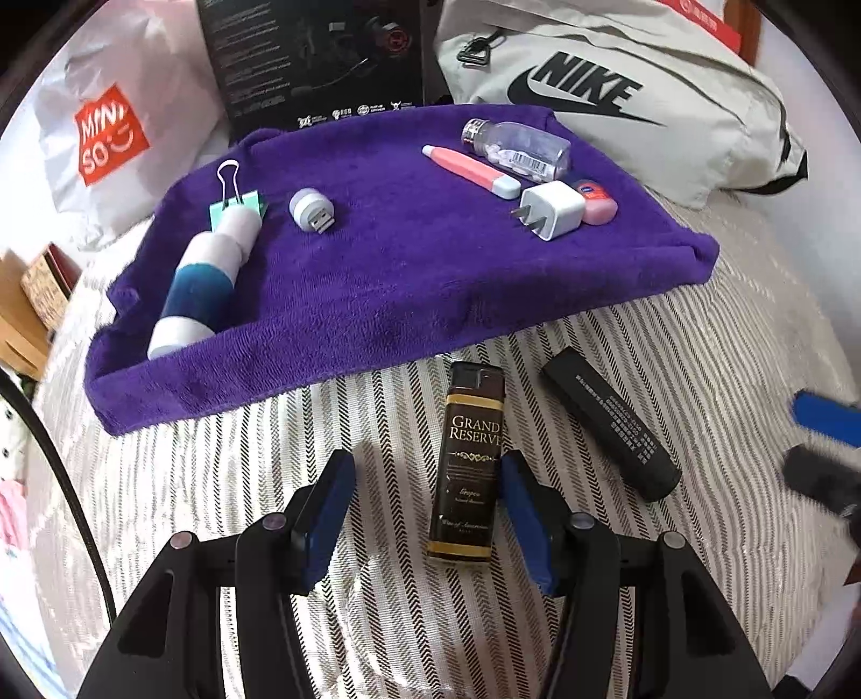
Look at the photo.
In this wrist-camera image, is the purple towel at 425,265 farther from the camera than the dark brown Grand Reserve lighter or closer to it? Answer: farther
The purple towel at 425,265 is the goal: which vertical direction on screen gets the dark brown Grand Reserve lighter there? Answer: up
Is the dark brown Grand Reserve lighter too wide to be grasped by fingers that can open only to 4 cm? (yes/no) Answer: no
